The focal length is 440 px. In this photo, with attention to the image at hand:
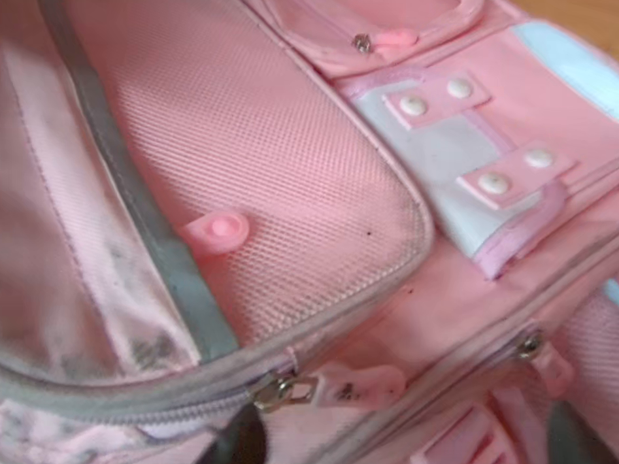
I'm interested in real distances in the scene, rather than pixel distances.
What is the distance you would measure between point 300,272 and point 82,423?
6.9 centimetres

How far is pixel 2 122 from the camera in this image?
172 millimetres

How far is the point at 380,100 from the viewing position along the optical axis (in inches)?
8.63

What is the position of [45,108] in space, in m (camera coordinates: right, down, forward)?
(-0.091, -0.043, 0.177)

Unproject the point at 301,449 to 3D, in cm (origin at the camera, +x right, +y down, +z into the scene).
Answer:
(0.0, 6.0, 14.5)

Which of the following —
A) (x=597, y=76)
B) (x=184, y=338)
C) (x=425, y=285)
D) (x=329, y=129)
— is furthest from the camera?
(x=597, y=76)

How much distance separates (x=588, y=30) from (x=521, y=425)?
12.56 inches

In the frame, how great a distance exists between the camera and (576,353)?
16.3 centimetres

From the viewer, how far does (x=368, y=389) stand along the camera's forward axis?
143mm

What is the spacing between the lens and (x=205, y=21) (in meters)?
0.231

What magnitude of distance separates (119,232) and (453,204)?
0.123 metres

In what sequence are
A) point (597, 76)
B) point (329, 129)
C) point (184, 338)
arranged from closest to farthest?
point (184, 338), point (329, 129), point (597, 76)

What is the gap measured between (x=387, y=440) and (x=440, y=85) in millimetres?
164

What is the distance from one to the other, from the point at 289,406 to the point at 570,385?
0.342 feet

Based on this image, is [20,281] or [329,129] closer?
[20,281]

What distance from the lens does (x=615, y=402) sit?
154 mm

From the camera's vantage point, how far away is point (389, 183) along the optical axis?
0.174 m

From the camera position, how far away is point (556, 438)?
84mm

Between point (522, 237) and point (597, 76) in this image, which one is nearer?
point (522, 237)

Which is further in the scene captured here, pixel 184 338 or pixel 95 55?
pixel 95 55

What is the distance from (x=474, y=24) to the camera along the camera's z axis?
10.22 inches

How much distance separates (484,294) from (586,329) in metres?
0.048

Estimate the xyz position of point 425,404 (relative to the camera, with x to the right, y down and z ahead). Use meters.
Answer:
(0.040, 0.054, 0.151)
